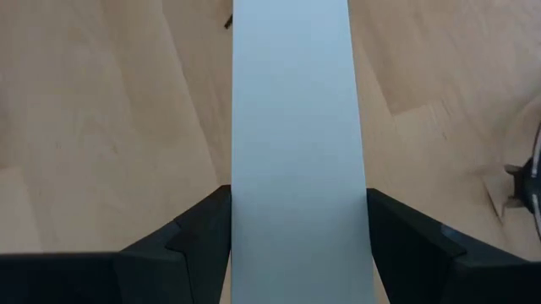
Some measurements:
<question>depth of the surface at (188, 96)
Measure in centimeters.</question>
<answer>21.0</answer>
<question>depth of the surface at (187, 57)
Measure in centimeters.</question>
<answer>21.4</answer>
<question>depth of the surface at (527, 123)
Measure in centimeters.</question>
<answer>19.7</answer>
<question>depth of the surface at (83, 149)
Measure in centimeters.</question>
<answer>20.3</answer>
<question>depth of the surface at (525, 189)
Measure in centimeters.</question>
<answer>16.0</answer>
